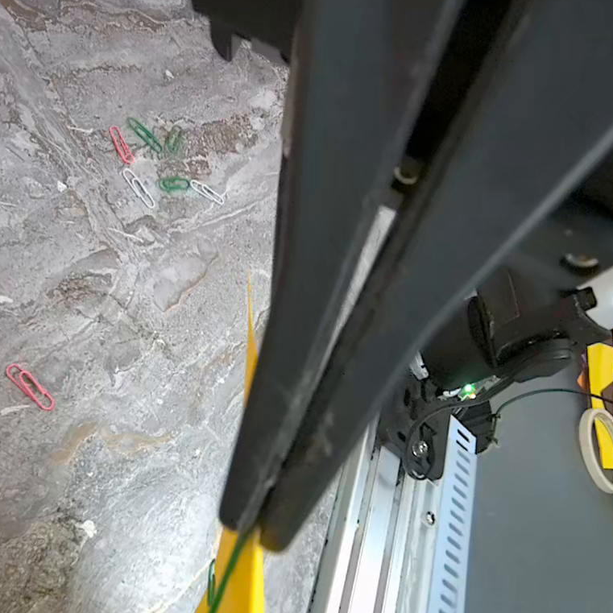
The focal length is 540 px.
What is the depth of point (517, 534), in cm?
48.1
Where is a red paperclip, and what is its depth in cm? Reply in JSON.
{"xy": [26, 380], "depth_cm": 26.8}
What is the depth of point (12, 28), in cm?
32.3
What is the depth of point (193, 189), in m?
0.373
